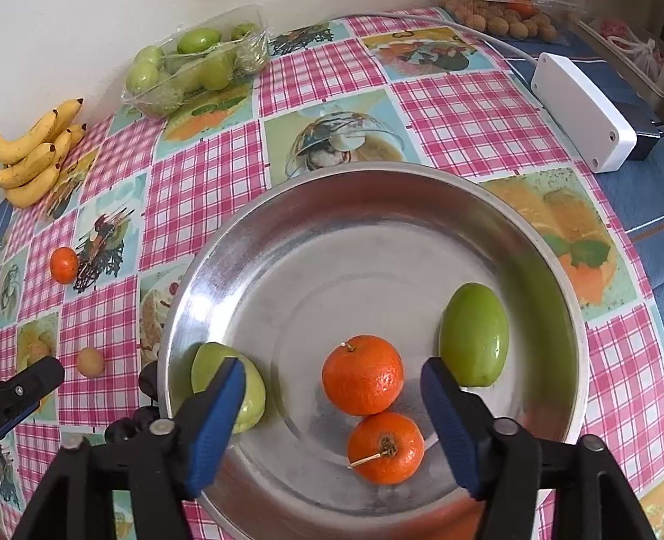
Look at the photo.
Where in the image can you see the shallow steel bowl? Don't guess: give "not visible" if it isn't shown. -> (518, 228)
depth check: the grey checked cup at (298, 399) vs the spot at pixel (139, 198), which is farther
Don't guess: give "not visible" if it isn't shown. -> not visible
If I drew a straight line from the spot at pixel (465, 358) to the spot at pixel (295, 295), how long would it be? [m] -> They're about 0.110 m apart.
